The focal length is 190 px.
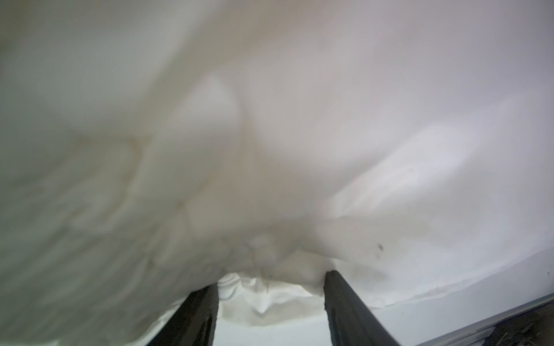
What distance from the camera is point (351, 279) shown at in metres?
0.128

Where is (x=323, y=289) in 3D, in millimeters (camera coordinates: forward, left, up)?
(102, -26, -58)

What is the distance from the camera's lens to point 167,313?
0.315ft

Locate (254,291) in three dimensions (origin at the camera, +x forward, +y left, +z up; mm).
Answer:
(108, 11, -63)

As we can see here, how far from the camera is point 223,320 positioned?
11.7 cm

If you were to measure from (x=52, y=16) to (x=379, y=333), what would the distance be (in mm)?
129

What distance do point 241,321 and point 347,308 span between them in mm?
80

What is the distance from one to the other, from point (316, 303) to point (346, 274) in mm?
27

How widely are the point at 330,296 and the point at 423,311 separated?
173 millimetres

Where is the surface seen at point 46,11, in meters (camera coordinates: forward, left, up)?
(0.054, 0.064, 0.042)

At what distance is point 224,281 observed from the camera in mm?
100

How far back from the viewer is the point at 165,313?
0.096 m

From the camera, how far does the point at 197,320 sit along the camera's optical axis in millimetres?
71

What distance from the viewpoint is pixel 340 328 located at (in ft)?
0.257

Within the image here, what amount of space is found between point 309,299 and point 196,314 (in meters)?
0.079

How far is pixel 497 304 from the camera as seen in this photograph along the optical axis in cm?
24.3

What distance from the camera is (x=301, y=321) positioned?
0.445ft
